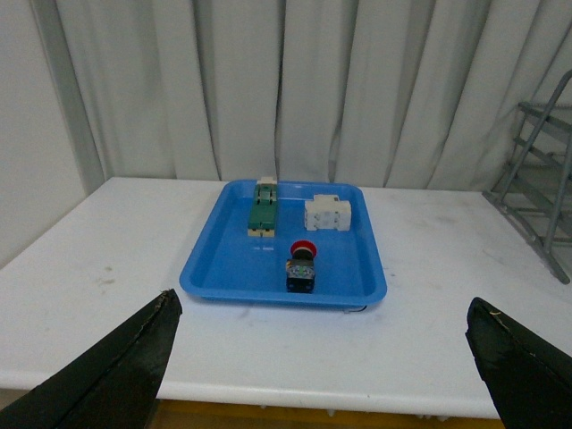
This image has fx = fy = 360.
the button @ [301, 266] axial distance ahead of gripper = 12.0 inches.
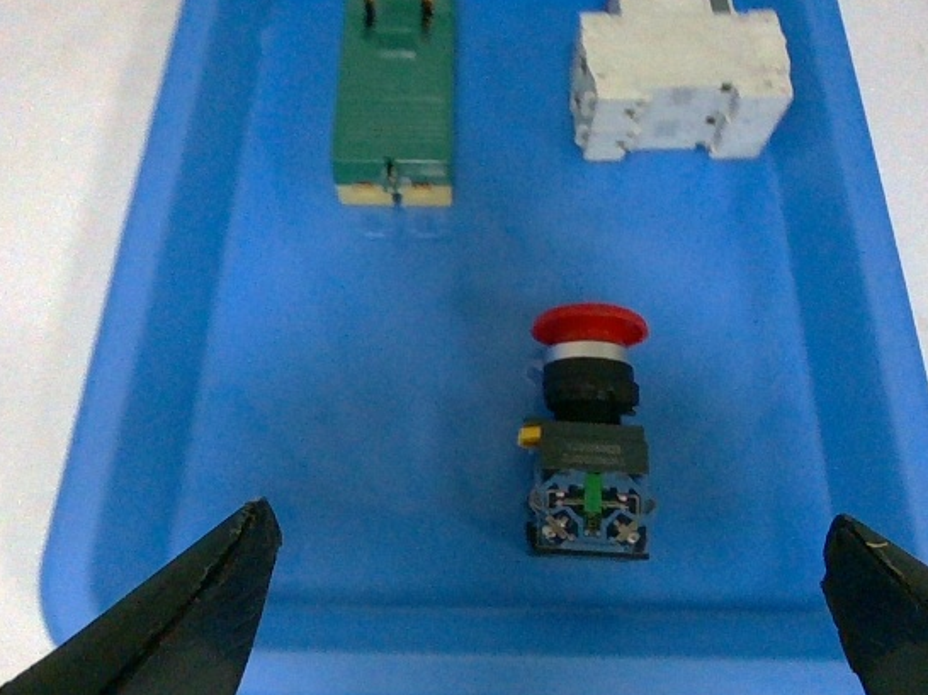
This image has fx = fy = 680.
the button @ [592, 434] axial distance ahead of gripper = 3.5 inches.
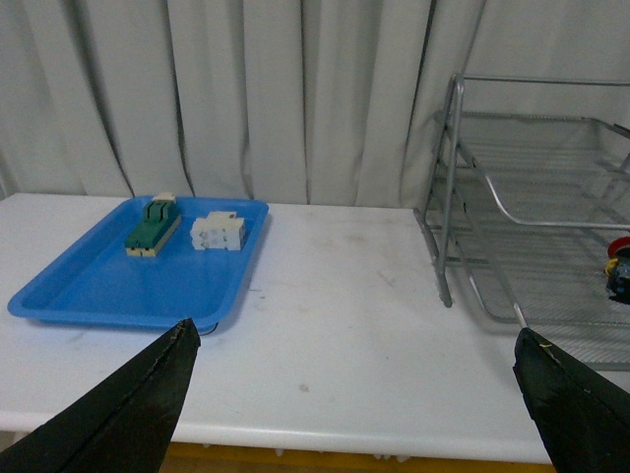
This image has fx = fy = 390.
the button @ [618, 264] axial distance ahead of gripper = 9.2 inches.
